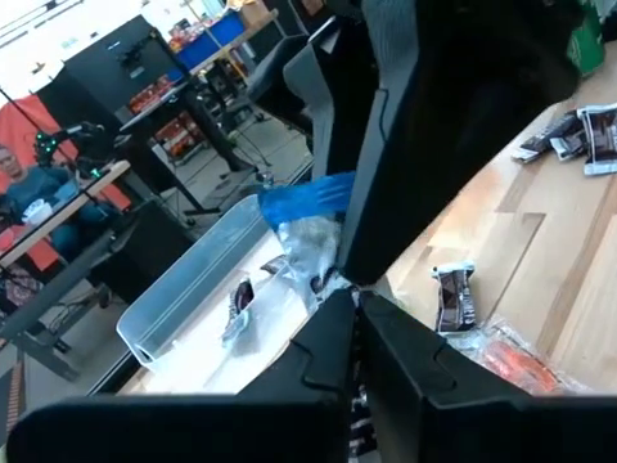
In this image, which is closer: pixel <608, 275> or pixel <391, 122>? pixel <391, 122>
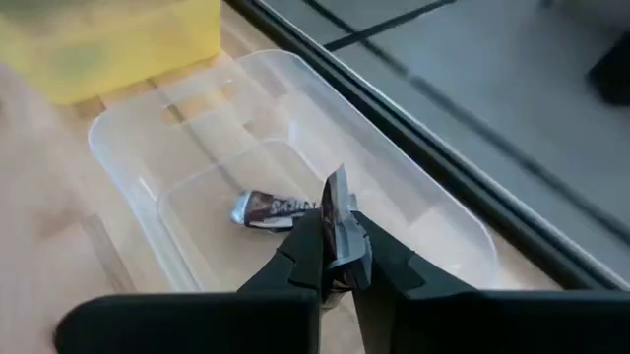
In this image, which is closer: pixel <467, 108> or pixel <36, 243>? pixel <36, 243>
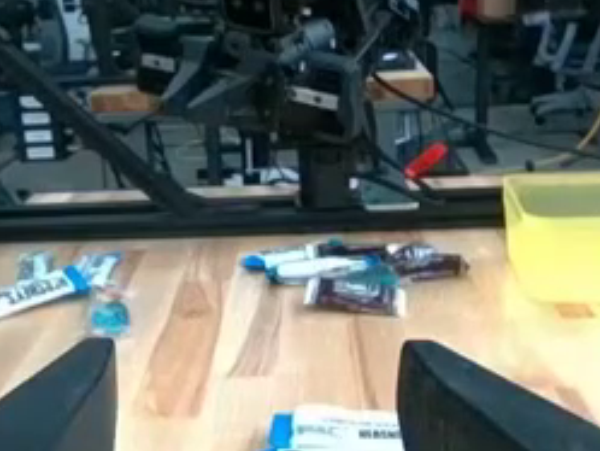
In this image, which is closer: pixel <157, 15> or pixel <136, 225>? pixel <157, 15>
